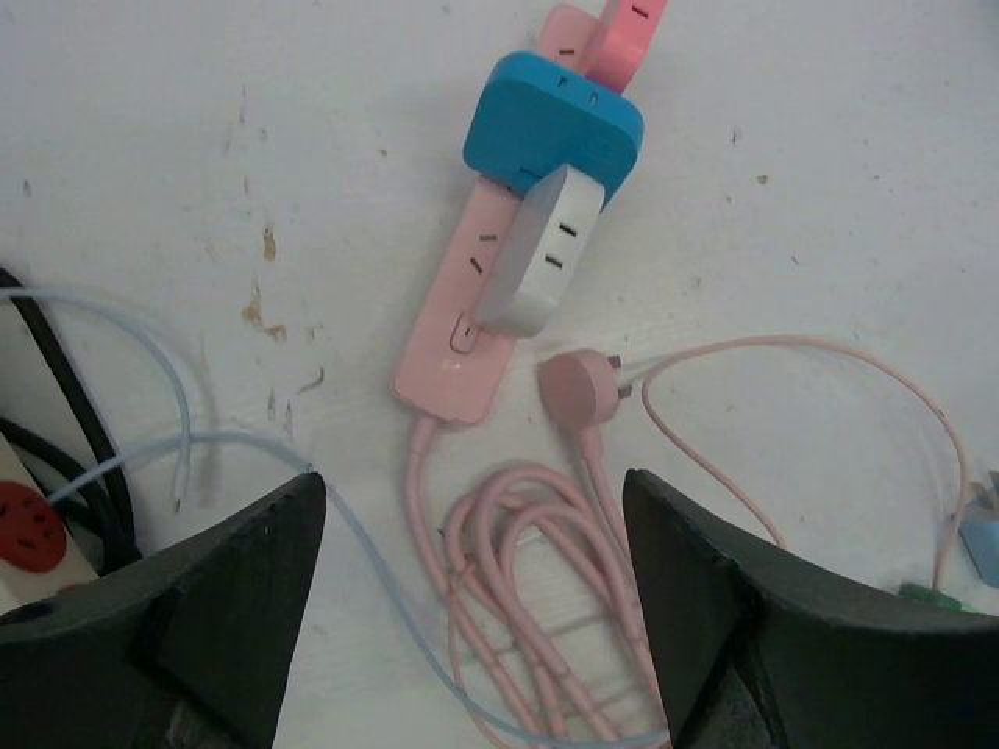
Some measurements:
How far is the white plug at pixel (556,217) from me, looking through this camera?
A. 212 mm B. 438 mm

A.

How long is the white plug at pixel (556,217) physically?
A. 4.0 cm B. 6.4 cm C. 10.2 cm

B.

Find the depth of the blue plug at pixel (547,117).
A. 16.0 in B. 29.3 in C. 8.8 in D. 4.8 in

C.

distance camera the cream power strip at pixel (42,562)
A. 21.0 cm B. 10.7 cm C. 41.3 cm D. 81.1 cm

A.

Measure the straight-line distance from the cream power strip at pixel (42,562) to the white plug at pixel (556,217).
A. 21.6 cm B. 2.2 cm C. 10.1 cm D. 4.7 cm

A.

